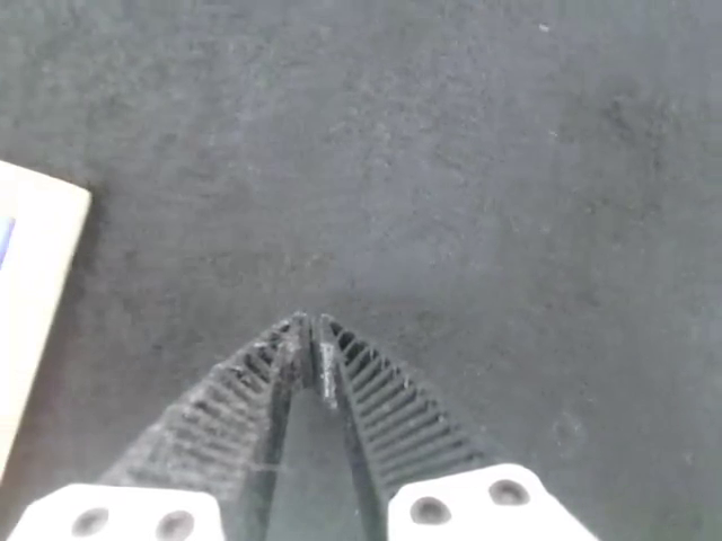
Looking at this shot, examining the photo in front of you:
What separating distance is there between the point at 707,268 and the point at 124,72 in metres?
0.174

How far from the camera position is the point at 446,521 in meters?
0.073

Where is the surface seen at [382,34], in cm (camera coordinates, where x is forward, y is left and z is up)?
(14.2, -0.8, 6.3)

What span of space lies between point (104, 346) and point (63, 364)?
0.010m

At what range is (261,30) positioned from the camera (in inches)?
5.40

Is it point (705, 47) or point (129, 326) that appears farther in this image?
point (705, 47)

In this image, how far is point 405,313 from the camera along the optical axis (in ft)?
0.461

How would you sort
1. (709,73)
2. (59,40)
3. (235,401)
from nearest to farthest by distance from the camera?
1. (235,401)
2. (59,40)
3. (709,73)

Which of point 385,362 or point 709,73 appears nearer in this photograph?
point 385,362

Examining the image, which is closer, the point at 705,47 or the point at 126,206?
the point at 126,206

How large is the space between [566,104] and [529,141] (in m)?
0.016

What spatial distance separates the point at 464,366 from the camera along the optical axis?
0.468 feet

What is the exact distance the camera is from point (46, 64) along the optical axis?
0.129 meters

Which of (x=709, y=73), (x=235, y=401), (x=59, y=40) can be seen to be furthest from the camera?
(x=709, y=73)

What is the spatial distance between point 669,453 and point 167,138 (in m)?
0.167

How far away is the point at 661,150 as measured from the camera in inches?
6.02

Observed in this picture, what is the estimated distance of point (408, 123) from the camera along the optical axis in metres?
0.142

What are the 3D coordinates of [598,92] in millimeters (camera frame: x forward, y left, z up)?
(151, -71, 50)

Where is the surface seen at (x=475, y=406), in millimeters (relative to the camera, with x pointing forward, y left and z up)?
(143, -34, -40)

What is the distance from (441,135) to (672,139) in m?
0.071

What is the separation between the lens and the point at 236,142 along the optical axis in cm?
13.5

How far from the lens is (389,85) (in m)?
0.142

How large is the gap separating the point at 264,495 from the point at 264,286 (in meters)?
0.058
